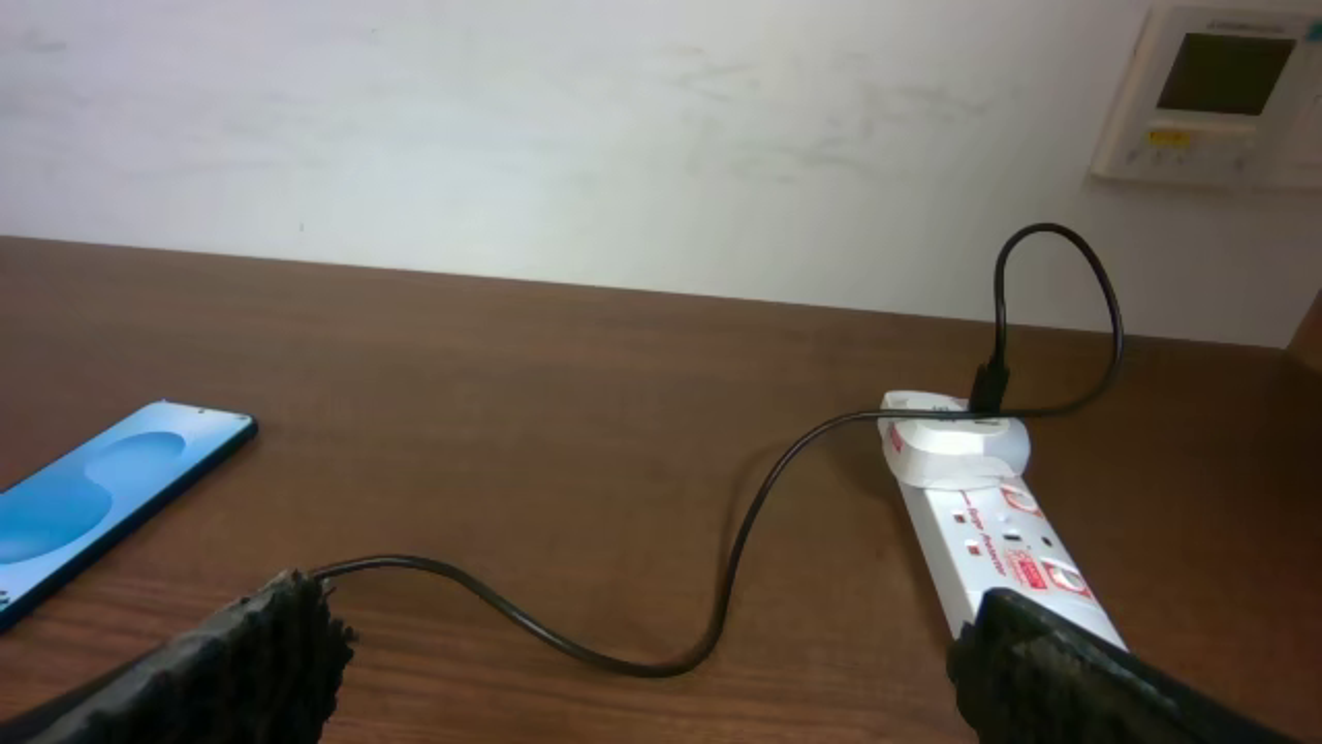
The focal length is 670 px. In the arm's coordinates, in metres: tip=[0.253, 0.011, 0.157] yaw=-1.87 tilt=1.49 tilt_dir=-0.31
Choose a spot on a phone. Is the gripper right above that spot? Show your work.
Phone: at (93, 494)
Spot straight below the gripper: below the image
Offset right in the image ≈ -0.272 m
Offset up in the image ≈ 0.190 m
Image right, in the arm's axes = (cos(yaw), sin(yaw)) = (cos(-1.87), sin(-1.87)) = (-0.295, -0.956)
Image up, in the arm's axes = (-sin(yaw), cos(yaw)) = (0.956, -0.295)
Move = offset right * image right + offset up * image up = -0.272 * (-0.295, -0.956) + 0.190 * (0.956, -0.295) = (0.262, 0.204) m
New position = tip + move = (0.253, 0.011) + (0.262, 0.204) = (0.515, 0.215) m
Length of the move = sqrt(0.262^2 + 0.204^2) = 0.332 m
Lined up (within 0.02 m)? 0.332 >= 0.02, so no
